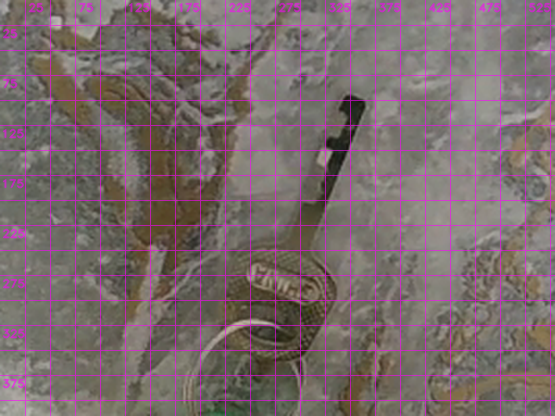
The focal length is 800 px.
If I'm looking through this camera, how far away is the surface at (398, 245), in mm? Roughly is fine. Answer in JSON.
{"estimate_mm": 106}
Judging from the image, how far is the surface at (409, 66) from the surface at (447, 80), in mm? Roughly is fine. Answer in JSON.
{"estimate_mm": 5}
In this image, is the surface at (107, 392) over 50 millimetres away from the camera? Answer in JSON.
{"estimate": true}
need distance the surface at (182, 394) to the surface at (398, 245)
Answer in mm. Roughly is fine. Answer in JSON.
{"estimate_mm": 35}
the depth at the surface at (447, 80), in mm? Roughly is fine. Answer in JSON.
{"estimate_mm": 103}
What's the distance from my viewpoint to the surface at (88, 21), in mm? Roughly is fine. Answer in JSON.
{"estimate_mm": 97}
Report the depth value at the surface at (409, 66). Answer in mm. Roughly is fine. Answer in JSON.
{"estimate_mm": 102}
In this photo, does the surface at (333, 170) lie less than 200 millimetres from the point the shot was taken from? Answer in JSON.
{"estimate": true}
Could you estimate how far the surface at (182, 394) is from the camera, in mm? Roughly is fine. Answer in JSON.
{"estimate_mm": 106}
